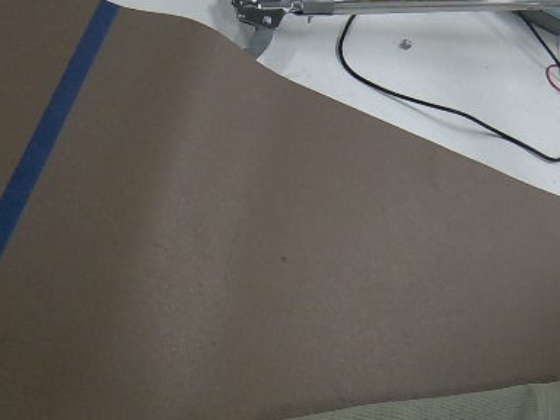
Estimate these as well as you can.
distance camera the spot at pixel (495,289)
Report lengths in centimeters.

36.6

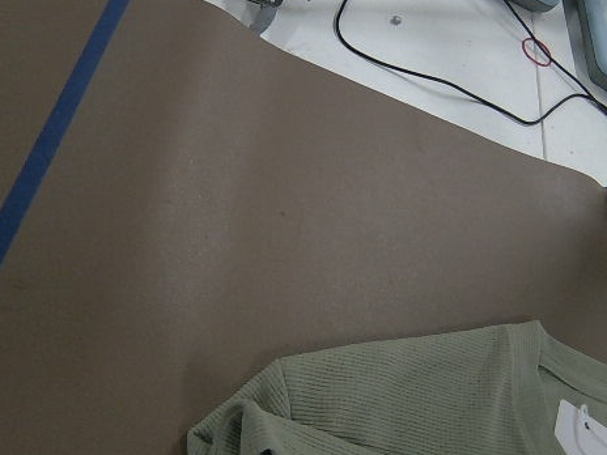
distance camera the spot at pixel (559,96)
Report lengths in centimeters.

66.6

